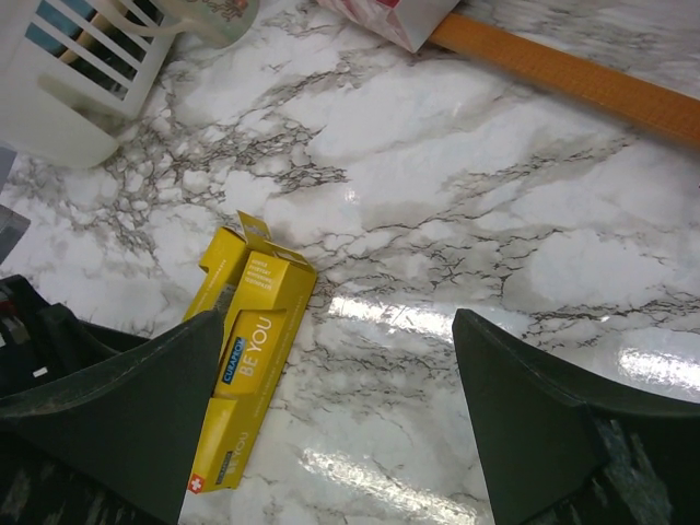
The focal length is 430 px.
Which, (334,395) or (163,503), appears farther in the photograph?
(334,395)

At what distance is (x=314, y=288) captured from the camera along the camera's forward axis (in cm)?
31.1

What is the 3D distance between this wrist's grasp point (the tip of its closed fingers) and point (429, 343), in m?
0.128

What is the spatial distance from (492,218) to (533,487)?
0.200 meters

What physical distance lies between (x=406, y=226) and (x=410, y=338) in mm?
75

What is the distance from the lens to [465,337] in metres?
0.136

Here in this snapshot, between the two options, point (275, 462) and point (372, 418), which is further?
point (275, 462)

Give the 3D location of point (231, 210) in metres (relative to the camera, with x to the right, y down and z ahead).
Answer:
(-0.105, -0.047, 0.371)

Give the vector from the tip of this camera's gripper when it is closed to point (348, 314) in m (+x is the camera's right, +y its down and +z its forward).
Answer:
(0.003, 0.014, 0.144)

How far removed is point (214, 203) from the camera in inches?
15.05

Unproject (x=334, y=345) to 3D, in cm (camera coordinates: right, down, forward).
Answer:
(-1.3, 5.4, 29.1)

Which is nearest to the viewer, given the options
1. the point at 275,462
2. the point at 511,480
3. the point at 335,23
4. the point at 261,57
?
the point at 511,480

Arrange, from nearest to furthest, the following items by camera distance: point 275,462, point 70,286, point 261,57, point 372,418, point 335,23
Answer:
point 372,418, point 275,462, point 335,23, point 261,57, point 70,286

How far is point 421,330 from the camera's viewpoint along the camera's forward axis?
267 millimetres

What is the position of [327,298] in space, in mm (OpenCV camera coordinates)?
(-18, 23, 303)

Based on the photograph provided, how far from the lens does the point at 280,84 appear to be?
1.265ft

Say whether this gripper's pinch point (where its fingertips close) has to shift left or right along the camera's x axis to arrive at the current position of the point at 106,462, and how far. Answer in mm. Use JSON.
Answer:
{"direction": "left", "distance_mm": 41}

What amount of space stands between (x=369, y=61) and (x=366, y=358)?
0.234m

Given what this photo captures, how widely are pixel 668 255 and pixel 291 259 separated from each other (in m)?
0.219

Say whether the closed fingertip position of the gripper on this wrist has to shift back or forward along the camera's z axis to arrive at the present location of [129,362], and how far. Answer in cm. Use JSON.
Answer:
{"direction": "back", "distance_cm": 5.1}

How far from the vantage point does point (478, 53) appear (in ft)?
0.899

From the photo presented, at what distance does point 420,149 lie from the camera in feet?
0.988

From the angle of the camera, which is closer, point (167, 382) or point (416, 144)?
point (167, 382)

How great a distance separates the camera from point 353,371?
11.01 inches

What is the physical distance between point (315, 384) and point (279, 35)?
0.323 meters

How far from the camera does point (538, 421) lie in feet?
0.272

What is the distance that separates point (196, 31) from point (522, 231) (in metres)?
0.367
